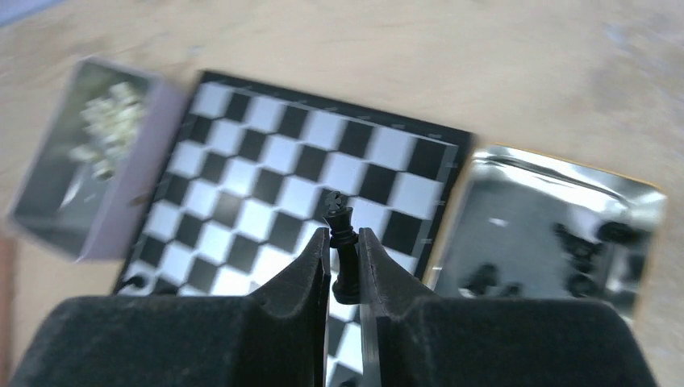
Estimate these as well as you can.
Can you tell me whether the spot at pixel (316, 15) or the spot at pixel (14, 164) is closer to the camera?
the spot at pixel (316, 15)
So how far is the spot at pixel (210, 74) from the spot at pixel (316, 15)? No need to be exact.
12 centimeters
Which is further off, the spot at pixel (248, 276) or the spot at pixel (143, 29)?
the spot at pixel (143, 29)
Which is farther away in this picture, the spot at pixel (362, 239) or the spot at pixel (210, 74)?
the spot at pixel (210, 74)
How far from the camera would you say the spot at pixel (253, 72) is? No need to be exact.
36 centimeters
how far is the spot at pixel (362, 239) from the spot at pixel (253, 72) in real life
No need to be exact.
29 centimeters
